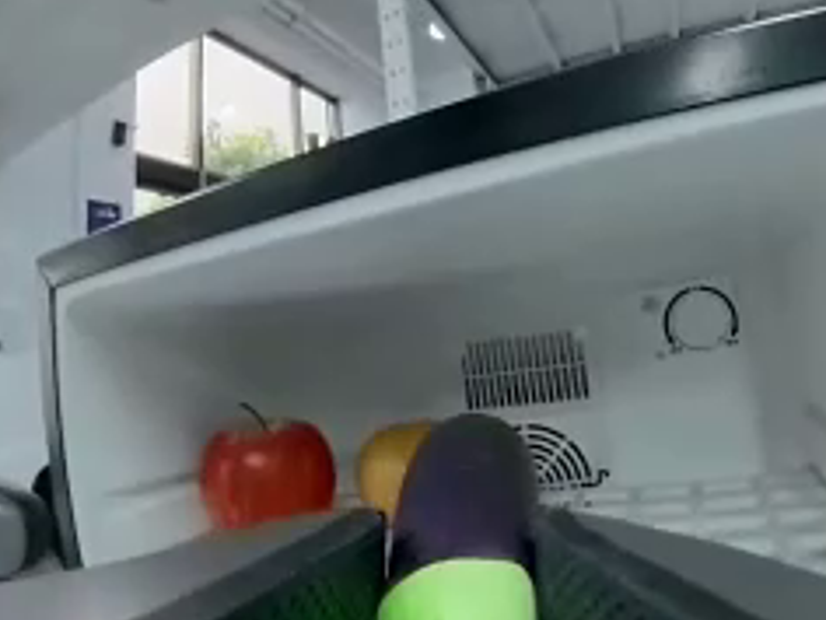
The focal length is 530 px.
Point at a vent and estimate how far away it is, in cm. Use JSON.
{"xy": [509, 369], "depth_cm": 35.6}
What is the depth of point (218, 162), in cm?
470.0
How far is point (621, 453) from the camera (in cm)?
32.0
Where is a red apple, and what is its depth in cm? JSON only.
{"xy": [260, 471], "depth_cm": 26.0}
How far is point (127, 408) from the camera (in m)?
0.26
